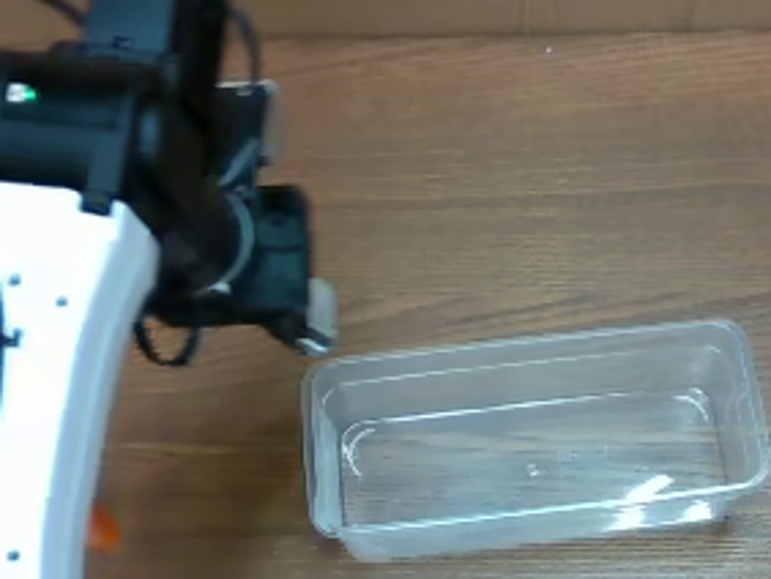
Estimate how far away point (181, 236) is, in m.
0.561
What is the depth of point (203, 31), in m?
0.558
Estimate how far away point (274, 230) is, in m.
0.640
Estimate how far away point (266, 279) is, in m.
0.637
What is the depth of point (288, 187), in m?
0.643
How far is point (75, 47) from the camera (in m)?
0.529
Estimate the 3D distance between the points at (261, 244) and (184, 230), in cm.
8.3
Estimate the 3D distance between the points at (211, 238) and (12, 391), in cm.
17.2
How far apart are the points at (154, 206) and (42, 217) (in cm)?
4.9
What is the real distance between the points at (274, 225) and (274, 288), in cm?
3.3
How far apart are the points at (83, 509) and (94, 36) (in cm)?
20.8
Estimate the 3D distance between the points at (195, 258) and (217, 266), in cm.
1.9
